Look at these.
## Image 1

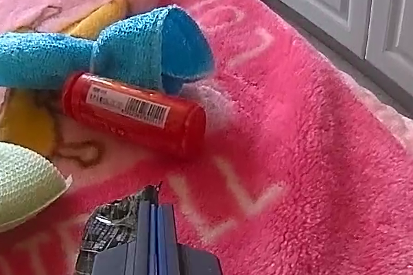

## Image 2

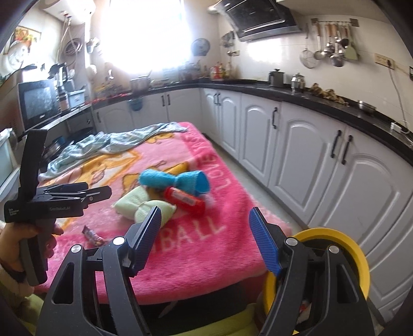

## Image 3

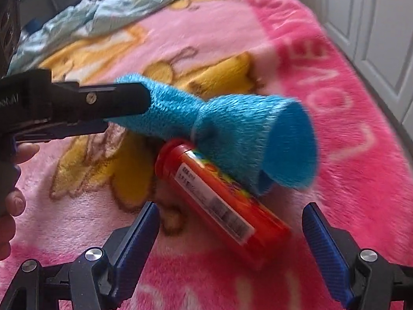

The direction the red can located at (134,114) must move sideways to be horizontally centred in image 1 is right.
